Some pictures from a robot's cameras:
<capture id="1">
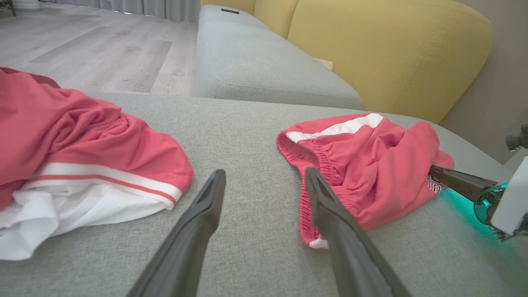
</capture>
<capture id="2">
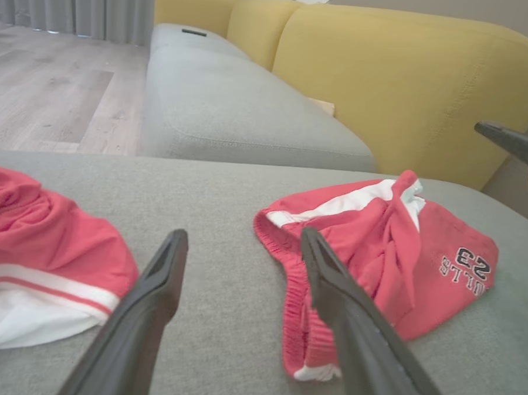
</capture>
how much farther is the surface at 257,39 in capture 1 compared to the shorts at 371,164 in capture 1 688 mm, approximately.
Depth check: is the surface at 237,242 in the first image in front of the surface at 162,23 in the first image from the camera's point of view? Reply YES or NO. YES
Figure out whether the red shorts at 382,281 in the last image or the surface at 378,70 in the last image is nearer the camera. Looks like the red shorts at 382,281 in the last image.
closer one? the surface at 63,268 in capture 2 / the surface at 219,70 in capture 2 The surface at 63,268 in capture 2, by the look of it.
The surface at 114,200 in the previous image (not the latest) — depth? Close to 152 mm.
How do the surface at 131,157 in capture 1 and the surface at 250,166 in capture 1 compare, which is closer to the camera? Closer: the surface at 131,157 in capture 1
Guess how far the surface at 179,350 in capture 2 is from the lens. It's roughly 165 mm from the lens.
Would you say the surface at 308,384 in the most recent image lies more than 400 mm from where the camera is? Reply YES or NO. NO
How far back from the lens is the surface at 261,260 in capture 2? Approximately 244 mm.
